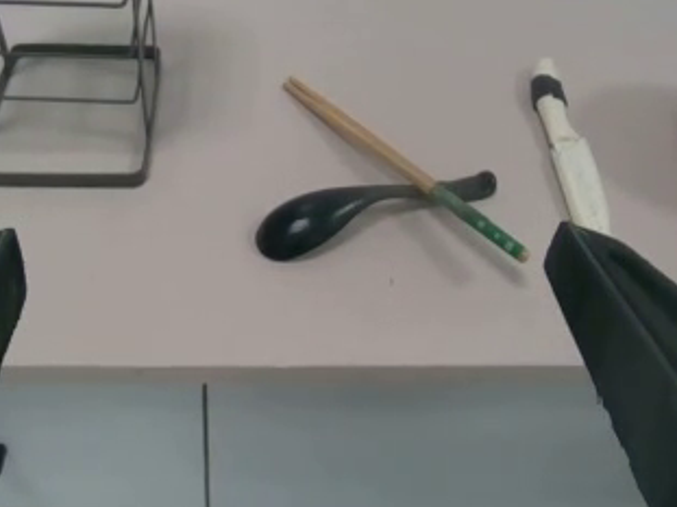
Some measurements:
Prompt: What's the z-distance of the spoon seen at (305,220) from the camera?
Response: 15.9 inches.

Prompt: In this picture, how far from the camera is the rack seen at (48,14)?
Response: 21.9 inches.

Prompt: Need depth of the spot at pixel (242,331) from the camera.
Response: 14.5 inches.

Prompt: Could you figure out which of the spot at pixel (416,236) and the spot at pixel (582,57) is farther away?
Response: The spot at pixel (582,57).

